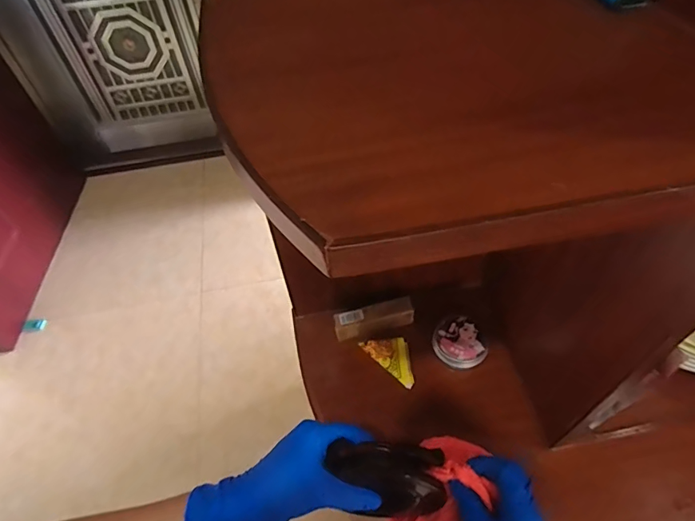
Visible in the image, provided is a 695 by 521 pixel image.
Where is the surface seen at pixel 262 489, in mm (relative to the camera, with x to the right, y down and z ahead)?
(-70, 189, 373)

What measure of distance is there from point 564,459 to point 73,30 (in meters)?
2.207

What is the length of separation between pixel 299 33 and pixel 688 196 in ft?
0.870

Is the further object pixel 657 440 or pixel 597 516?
pixel 657 440

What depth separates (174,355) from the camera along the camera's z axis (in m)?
1.573

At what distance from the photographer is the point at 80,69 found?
6.362 feet

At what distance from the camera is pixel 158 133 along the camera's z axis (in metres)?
2.254

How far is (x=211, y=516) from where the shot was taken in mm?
364

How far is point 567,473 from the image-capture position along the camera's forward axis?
0.511 meters

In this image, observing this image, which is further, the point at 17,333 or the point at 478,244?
the point at 17,333

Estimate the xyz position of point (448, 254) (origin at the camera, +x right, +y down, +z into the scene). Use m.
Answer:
(0.040, -0.002, 0.181)

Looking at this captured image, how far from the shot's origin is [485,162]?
19.3cm

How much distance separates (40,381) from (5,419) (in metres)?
0.147

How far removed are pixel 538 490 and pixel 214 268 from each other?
1527 millimetres

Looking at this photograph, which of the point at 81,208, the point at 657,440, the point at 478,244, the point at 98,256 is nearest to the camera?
the point at 478,244

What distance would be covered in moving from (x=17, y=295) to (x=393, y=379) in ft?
5.520

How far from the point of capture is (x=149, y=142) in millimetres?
2287

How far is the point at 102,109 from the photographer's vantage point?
213.1 centimetres

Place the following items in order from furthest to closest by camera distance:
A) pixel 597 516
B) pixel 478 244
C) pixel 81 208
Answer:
pixel 81 208, pixel 597 516, pixel 478 244

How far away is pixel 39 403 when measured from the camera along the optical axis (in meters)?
1.535

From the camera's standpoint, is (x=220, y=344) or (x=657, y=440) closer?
(x=657, y=440)

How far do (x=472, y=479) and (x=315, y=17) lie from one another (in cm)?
38.3

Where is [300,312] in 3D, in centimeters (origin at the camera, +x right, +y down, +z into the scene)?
(-6.5, 7.2, 63.0)
